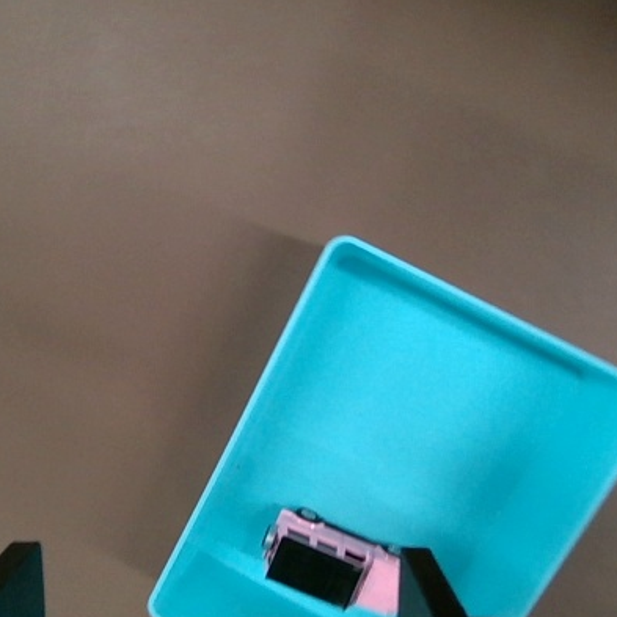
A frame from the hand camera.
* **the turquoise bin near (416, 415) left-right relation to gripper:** Right
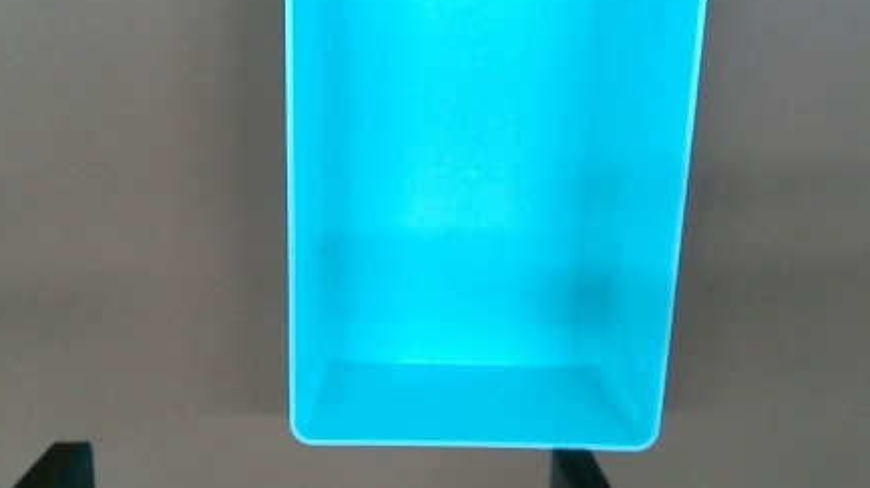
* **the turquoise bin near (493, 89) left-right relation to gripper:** Right
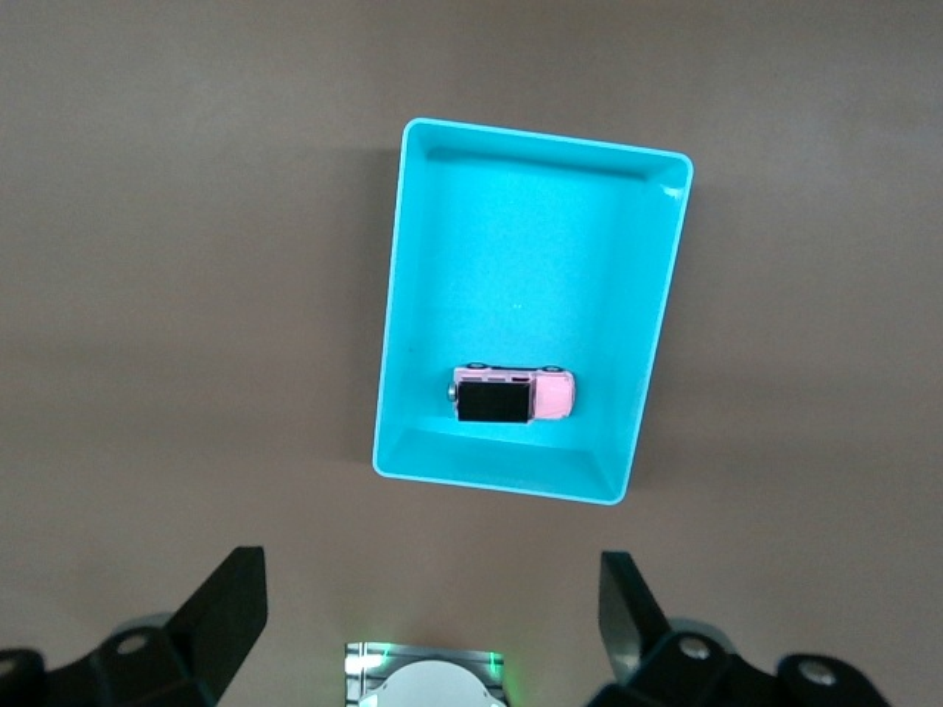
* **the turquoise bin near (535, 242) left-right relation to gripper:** Right
